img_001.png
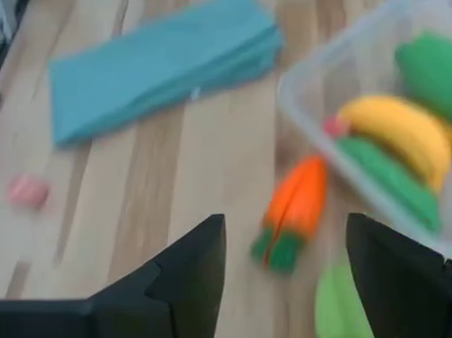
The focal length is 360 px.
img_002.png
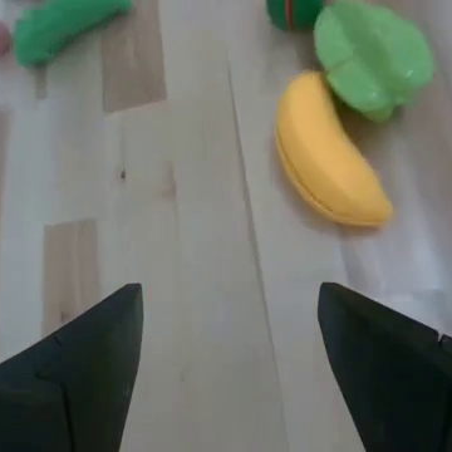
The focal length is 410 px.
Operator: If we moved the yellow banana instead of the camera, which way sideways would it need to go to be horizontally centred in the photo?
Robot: left
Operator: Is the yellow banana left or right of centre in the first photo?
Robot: right
